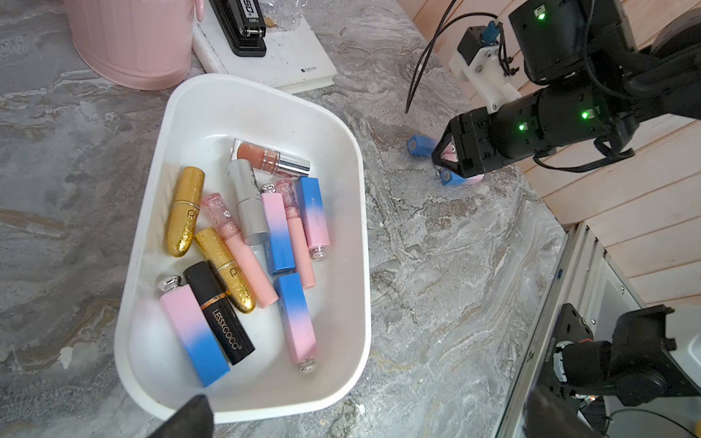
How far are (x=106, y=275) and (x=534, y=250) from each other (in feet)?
1.812

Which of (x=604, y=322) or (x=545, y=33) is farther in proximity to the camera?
(x=604, y=322)

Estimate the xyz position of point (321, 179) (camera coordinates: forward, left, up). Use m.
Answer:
(0.359, 0.031, 0.040)

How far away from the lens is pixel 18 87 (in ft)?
0.864

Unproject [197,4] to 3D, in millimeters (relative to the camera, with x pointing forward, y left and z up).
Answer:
(273, 125, 165)

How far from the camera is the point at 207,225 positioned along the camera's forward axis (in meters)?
0.280

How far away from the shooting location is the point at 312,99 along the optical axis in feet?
1.302

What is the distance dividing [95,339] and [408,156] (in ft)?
1.213

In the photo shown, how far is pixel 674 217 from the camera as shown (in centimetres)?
52.5

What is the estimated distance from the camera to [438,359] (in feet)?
1.150

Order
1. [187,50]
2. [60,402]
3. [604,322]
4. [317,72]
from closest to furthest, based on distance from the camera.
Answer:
[60,402], [187,50], [317,72], [604,322]

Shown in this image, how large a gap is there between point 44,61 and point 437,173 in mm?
423

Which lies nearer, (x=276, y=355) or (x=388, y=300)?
(x=276, y=355)

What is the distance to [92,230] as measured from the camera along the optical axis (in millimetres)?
252

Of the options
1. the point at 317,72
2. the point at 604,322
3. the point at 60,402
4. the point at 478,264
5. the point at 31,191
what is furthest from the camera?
the point at 604,322

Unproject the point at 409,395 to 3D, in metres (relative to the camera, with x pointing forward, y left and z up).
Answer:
(0.321, -0.061, -0.169)

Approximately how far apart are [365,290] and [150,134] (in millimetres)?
230

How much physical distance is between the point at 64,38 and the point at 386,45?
39.1 cm

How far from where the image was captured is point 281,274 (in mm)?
298

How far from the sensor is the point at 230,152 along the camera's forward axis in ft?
1.053

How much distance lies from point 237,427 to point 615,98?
0.386 m

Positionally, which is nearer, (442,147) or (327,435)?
(327,435)

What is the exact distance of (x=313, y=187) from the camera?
12.98 inches
